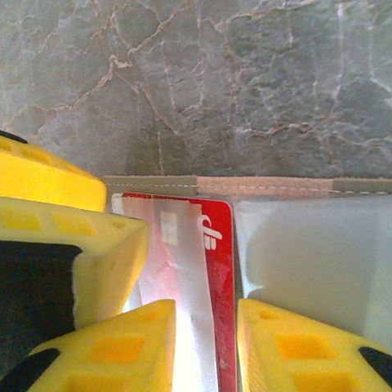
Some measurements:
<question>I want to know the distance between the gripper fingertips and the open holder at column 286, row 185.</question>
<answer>43 millimeters.</answer>
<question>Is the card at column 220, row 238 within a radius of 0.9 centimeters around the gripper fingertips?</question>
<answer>No.</answer>
